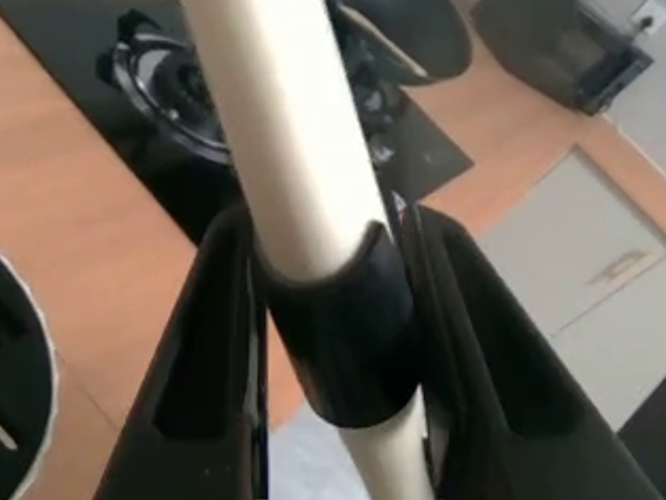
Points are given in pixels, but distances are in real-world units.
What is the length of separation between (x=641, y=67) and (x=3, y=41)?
1.527 meters

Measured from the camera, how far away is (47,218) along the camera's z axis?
1.696ft

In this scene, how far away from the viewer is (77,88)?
645mm

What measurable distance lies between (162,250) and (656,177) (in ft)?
5.830

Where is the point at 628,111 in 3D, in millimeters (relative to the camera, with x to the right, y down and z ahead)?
(837, -393, 2030)

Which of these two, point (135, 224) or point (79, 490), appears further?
point (135, 224)

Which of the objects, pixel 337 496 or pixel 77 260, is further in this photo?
pixel 337 496

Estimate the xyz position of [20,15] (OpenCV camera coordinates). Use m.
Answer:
(-0.306, -0.228, 0.655)

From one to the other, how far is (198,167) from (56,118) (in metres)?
0.152

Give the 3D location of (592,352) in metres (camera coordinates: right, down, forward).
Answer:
(0.650, 0.260, 1.784)

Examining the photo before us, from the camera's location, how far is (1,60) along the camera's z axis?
59.8 centimetres

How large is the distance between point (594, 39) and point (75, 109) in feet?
4.615

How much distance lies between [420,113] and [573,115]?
2.932ft

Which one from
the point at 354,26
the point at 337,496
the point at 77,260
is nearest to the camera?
the point at 77,260

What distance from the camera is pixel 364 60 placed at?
861 mm

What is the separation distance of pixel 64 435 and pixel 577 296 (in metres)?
1.573

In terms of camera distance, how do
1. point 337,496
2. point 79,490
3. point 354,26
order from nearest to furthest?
1. point 79,490
2. point 354,26
3. point 337,496

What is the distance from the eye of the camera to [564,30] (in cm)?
167.0

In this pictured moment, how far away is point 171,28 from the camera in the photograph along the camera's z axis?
2.730 feet

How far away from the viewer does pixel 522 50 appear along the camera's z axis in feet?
5.541

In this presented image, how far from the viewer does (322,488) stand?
62.55 inches

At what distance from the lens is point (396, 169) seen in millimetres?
926

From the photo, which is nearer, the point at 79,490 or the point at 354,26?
the point at 79,490
